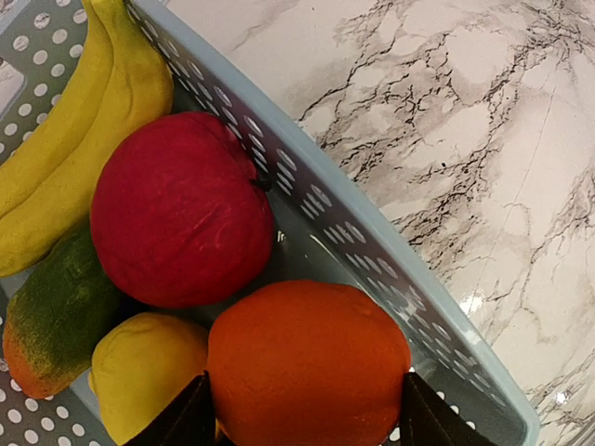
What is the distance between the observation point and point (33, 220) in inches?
4.62

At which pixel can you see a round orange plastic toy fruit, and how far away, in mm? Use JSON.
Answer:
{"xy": [307, 362], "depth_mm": 78}

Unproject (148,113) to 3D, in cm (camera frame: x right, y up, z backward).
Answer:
(-6.6, 4.9, -11.6)

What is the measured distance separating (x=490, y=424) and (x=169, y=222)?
148mm

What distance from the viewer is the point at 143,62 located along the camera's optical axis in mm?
102

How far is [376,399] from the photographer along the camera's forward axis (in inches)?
3.05

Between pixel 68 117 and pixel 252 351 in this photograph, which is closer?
pixel 252 351

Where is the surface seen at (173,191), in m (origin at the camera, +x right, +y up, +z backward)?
(-0.039, 0.011, -0.089)

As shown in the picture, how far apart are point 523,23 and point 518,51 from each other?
37 mm

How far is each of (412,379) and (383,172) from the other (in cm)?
11.2

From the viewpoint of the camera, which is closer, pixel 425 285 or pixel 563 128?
pixel 425 285

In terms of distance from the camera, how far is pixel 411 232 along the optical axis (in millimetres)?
165

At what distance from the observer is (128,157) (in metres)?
0.092

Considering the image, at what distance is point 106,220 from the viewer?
3.67 inches

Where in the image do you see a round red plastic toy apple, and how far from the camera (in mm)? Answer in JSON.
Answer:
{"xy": [181, 209], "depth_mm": 89}

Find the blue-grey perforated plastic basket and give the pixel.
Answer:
[372,251]

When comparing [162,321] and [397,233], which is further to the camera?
[162,321]

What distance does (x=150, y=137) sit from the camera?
9.4cm

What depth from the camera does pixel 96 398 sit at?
5.97 inches

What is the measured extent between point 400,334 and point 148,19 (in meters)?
0.136
